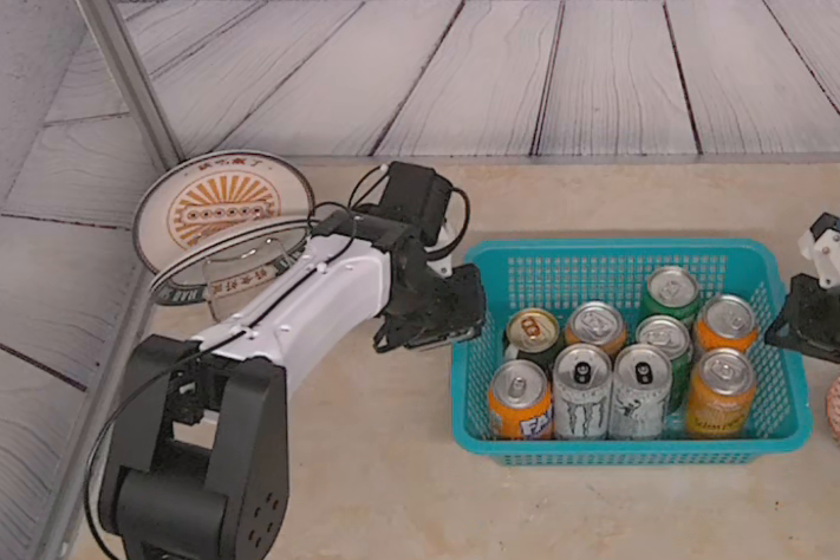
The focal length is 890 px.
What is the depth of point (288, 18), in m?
1.098
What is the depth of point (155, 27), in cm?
110.3
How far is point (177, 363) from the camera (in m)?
0.519
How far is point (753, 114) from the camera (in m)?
1.213
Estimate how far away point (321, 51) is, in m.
1.138
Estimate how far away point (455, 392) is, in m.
0.879
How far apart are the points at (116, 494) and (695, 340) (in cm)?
57.9
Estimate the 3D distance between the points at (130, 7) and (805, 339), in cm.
87.1
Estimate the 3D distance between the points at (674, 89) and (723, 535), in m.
0.566
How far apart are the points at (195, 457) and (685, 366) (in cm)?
51.3
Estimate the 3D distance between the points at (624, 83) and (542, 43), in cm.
12.4
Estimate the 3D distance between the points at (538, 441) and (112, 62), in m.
0.706
